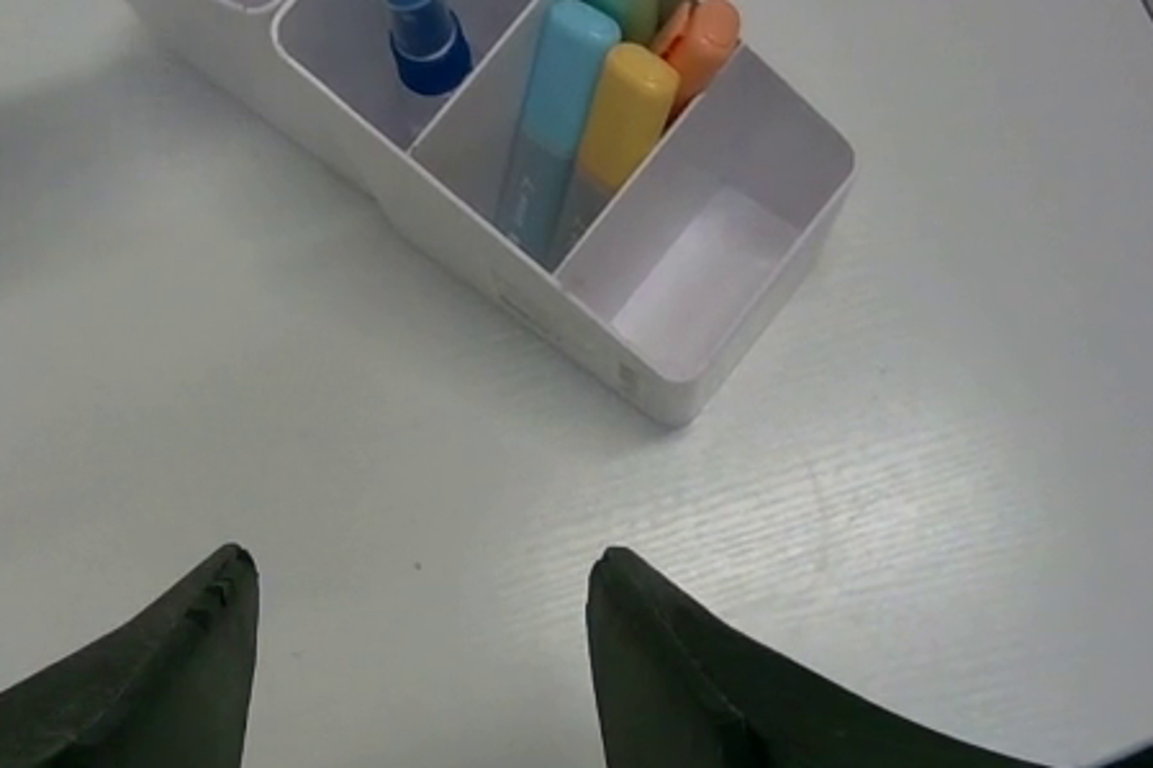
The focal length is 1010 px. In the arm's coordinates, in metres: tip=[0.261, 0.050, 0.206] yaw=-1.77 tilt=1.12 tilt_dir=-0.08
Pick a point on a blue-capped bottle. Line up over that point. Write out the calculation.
Blue-capped bottle: pixel (422, 24)
Where the gripper would land: (566, 638)
Offset right in the image ≈ -0.021 m
Offset up in the image ≈ 0.162 m
Image right, in the arm's axes = (cos(yaw), sin(yaw)) = (cos(-1.77), sin(-1.77)) = (-0.198, -0.980)
Image up, in the arm's axes = (-sin(yaw), cos(yaw)) = (0.980, -0.198)
Move = offset right × image right + offset up × image up = -0.021 × (-0.198, -0.980) + 0.162 × (0.980, -0.198) = (0.163, -0.011) m
Goal = tip + move = (0.261, 0.050) + (0.163, -0.011) = (0.424, 0.039) m
Length of the move = √(0.163² + (-0.011)²) = 0.163 m
Lined up already (within 0.02 m)? 0.163 ≥ 0.02, so no
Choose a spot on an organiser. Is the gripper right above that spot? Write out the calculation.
Organiser: pixel (689, 283)
Where the gripper would land: (566, 638)
Offset right in the image ≈ 0.051 m
Offset up in the image ≈ 0.126 m
Image right, in the arm's axes = (cos(yaw), sin(yaw)) = (cos(-1.77), sin(-1.77)) = (-0.198, -0.980)
Image up, in the arm's axes = (-sin(yaw), cos(yaw)) = (0.980, -0.198)
Move = offset right × image right + offset up × image up = 0.051 × (-0.198, -0.980) + 0.126 × (0.980, -0.198) = (0.113, -0.075) m
Goal = tip + move = (0.261, 0.050) + (0.113, -0.075) = (0.374, -0.025) m
Length of the move = √(0.113² + (-0.075)²) = 0.136 m
Lined up (within 0.02 m)? 0.136 ≥ 0.02, so no
